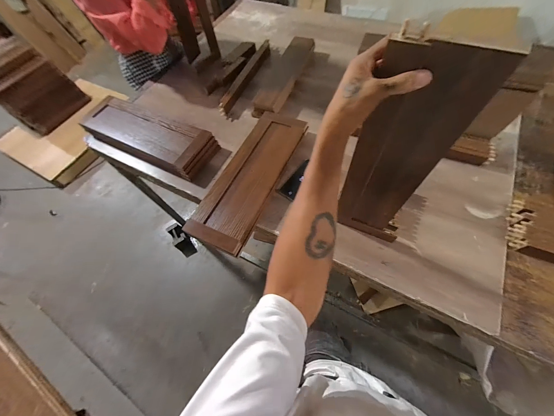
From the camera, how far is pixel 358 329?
1.38 metres

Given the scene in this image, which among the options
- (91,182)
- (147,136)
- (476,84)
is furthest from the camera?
(91,182)

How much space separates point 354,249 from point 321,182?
409 mm

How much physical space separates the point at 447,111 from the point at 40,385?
1.64 meters

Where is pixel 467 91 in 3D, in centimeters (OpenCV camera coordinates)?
(22.5, -13.7, 27.5)

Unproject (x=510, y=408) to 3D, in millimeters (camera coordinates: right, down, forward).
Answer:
(945, 811, 943)

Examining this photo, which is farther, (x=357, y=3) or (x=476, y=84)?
(x=357, y=3)

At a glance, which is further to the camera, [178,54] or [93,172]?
[93,172]

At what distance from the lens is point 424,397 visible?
1224mm

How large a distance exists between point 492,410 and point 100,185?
9.317 ft

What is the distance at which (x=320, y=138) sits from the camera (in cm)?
31.5

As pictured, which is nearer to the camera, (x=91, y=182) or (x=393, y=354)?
(x=393, y=354)

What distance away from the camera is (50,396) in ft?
3.12

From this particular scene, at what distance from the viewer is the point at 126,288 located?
5.216 feet

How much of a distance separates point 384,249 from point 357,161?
12.65 inches

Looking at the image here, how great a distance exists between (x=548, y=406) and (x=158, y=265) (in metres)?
2.08

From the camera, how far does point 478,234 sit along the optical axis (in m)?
0.65

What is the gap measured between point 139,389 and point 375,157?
61.29 inches

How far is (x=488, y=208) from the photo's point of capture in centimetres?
67.2

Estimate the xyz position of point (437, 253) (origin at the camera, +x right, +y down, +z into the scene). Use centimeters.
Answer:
(43.4, 12.4, 63.3)

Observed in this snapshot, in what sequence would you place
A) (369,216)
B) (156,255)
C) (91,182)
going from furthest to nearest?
(91,182)
(156,255)
(369,216)

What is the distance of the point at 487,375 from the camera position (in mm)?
982

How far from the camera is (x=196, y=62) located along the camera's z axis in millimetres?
1025
